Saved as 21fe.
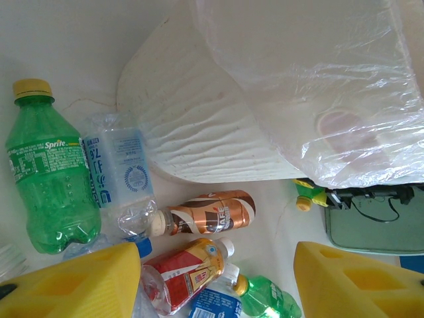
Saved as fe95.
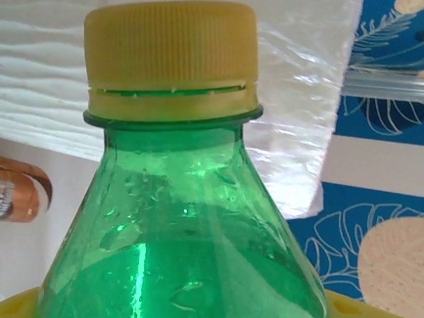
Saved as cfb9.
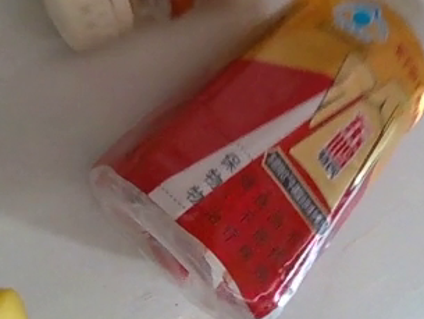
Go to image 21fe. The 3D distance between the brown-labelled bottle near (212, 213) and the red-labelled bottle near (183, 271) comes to 8 cm.
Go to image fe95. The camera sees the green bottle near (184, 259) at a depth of 7 cm.
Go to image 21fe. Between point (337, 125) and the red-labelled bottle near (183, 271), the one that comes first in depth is point (337, 125).
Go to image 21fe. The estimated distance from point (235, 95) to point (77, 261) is 15 cm.
